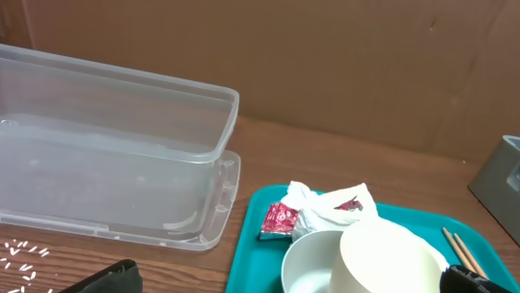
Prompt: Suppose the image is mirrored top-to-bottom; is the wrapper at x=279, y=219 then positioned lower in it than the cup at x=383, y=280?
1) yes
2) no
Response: 1

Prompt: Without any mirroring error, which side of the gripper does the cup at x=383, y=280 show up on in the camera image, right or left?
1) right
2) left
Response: 1

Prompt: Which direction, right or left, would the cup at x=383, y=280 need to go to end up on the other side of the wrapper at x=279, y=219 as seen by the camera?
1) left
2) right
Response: 1

